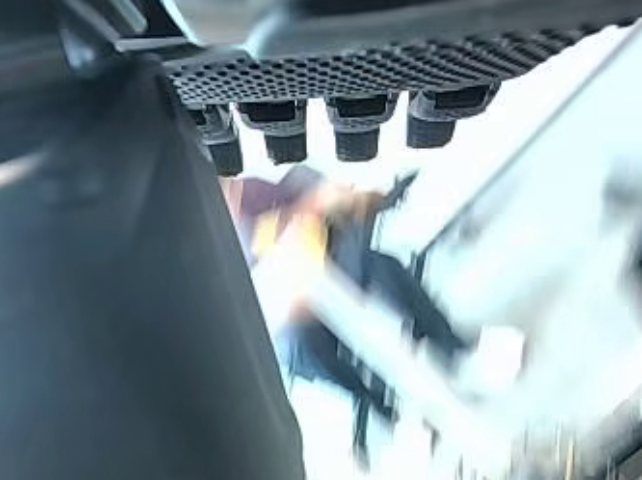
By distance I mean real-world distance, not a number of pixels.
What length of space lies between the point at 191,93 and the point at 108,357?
1.85 inches

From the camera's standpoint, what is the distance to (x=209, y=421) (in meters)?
0.064

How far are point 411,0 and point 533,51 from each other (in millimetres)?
31

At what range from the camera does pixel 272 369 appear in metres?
0.079

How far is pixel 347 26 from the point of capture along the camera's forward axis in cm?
5.5

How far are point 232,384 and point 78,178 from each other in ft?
0.097

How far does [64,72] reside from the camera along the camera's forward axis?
52mm

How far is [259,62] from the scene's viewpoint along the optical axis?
0.077 meters

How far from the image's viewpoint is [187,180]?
64 mm

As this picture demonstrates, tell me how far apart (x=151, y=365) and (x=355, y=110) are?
0.097 meters

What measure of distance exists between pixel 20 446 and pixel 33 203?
2.5 cm

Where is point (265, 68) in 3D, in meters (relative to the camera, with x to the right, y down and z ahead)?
(-0.008, -0.024, 0.081)

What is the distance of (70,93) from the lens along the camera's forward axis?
0.053m

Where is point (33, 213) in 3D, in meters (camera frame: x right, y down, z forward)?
(-0.026, -0.002, 0.051)

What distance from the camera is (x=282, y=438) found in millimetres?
77

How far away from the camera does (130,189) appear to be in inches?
2.22

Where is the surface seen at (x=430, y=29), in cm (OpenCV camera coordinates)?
(1.0, -2.0, 5.6)
